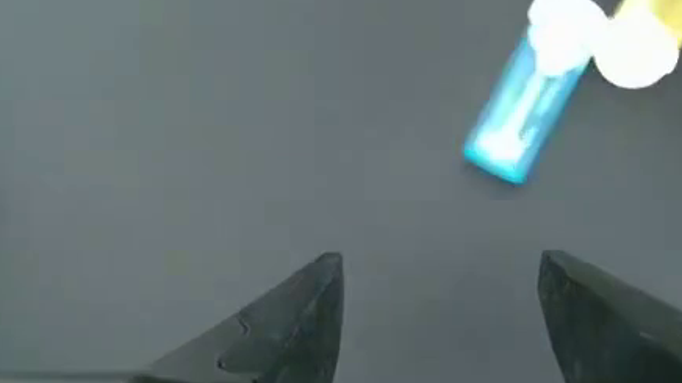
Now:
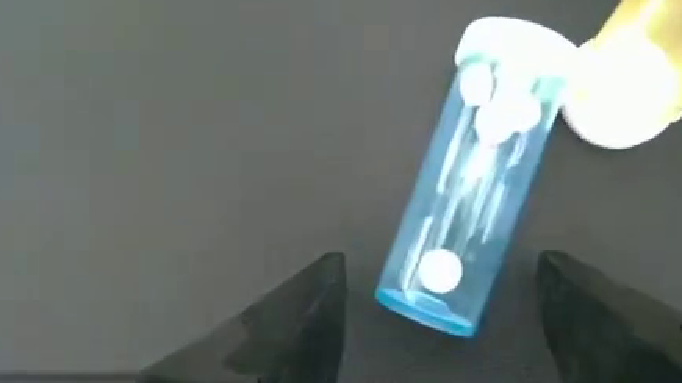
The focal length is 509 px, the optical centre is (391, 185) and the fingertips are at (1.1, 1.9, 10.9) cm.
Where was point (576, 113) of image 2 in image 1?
[603, 62]
